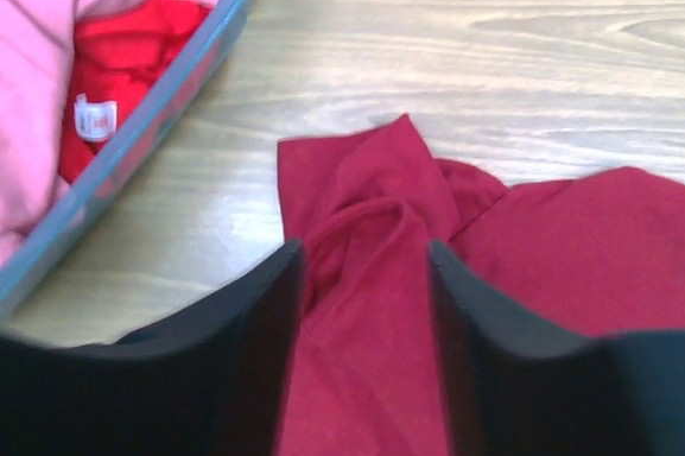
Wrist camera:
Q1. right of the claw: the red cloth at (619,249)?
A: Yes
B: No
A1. A

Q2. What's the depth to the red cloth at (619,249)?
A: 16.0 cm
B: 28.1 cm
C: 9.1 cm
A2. B

